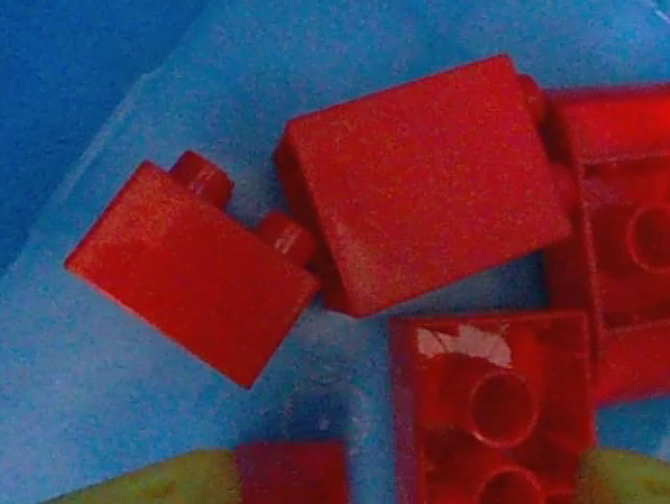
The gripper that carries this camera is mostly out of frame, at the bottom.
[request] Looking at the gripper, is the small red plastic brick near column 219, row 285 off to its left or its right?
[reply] Left
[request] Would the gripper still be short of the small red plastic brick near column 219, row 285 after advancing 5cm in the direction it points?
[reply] No
